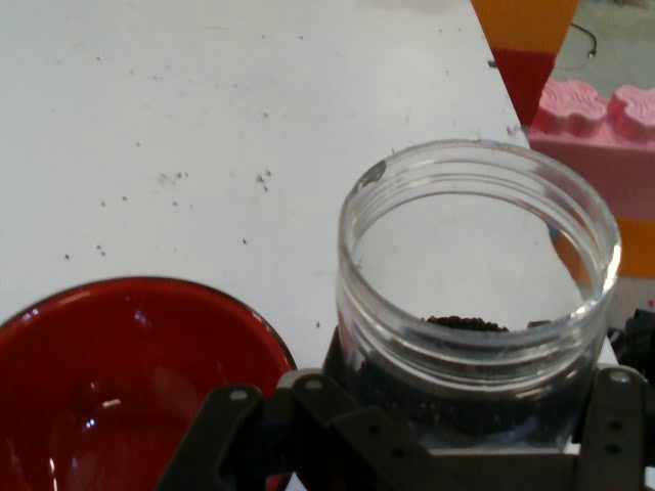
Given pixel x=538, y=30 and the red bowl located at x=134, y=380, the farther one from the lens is pixel x=538, y=30.
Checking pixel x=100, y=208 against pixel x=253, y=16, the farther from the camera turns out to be pixel x=253, y=16.
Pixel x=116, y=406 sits 32.7 centimeters from the camera.
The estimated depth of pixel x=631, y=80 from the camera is 198.1 centimeters.
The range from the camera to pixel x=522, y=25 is 86.0 centimeters.
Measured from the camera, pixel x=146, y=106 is 54.4 centimeters away.
